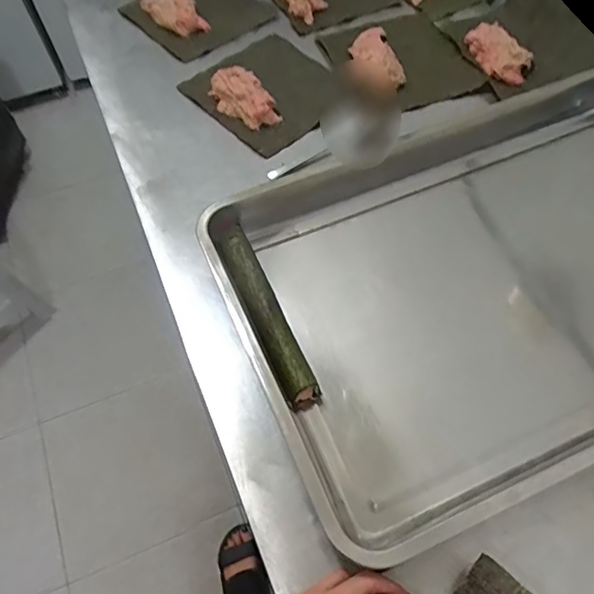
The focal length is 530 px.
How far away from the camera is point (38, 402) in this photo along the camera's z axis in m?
1.339

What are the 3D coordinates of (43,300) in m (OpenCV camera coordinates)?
(-0.666, 0.011, 1.404)

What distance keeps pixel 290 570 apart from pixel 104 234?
1234mm

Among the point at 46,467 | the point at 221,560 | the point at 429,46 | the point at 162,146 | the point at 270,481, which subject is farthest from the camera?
the point at 46,467

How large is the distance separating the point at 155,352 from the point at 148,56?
77.5 centimetres

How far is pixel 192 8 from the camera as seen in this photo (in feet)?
2.580

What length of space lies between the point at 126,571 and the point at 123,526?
9.7cm

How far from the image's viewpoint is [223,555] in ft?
3.653

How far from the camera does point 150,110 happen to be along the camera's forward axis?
2.355ft

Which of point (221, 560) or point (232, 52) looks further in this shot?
point (221, 560)

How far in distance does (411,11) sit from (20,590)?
1.326 meters

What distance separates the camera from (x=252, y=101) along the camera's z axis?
686 millimetres

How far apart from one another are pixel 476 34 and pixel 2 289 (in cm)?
118.7

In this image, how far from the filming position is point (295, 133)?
27.59 inches

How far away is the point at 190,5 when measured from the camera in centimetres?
78.7

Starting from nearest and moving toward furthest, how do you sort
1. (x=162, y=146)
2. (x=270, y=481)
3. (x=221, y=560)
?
(x=270, y=481)
(x=162, y=146)
(x=221, y=560)

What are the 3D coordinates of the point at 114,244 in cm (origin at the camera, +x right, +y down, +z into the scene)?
(-49.1, -14.1, 144.4)

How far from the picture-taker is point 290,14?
2.549ft

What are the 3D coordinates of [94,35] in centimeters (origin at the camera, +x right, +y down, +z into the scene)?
(-29.3, -37.7, 78.4)

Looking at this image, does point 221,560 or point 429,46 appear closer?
point 429,46

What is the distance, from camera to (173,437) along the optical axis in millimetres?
1307

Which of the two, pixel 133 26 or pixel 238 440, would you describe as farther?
pixel 133 26

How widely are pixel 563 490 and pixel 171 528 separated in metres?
0.973
